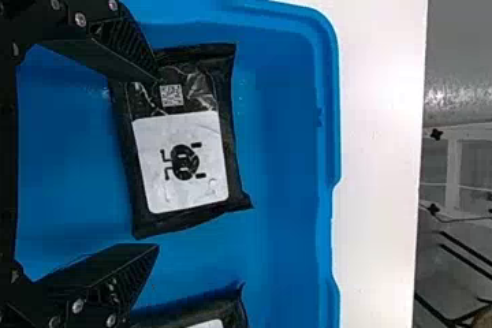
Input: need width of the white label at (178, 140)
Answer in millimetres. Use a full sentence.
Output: The white label at (178, 140) has a width of 57 mm.
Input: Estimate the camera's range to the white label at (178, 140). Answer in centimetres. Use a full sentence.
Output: In camera coordinates, the white label at (178, 140) has a depth of 21 cm.
